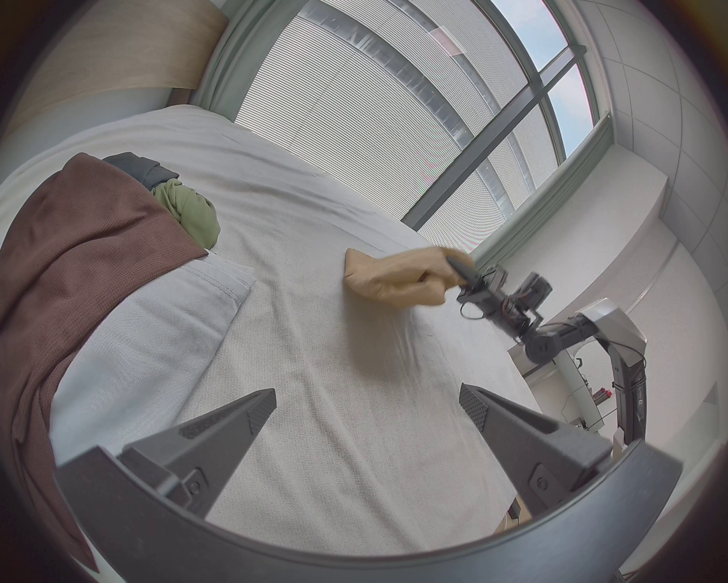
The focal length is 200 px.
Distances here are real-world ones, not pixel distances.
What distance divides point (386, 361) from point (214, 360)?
25.0 centimetres

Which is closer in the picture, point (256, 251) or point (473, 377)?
point (256, 251)

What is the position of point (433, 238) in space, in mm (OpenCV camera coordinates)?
(583, -450, 1584)

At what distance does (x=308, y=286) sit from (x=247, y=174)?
37.2cm

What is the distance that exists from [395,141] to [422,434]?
141.7 cm

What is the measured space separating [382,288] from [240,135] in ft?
2.854

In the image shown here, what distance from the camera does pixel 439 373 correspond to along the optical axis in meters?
0.387

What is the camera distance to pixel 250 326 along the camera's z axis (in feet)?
0.686

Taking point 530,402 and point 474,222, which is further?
point 474,222

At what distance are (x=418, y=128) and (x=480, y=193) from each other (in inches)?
28.16

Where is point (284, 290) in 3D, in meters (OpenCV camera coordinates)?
(-0.116, -0.003, 0.276)

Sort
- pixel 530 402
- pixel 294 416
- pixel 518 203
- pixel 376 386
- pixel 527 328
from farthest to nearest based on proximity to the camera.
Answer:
1. pixel 518 203
2. pixel 530 402
3. pixel 527 328
4. pixel 376 386
5. pixel 294 416

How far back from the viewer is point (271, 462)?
0.130 metres

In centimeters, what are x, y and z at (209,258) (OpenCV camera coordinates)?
(-18.8, -4.1, 19.9)

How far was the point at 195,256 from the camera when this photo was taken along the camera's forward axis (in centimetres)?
17.9

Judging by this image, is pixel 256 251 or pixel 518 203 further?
pixel 518 203

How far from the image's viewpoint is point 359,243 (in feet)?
1.799

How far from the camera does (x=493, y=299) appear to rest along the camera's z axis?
34.0 cm

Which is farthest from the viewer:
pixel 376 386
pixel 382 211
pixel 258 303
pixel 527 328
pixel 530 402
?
pixel 382 211

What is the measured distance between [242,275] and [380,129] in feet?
4.070

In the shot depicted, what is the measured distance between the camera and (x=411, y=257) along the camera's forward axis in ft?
1.103

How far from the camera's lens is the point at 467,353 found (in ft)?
1.774

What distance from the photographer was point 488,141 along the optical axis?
1.029m
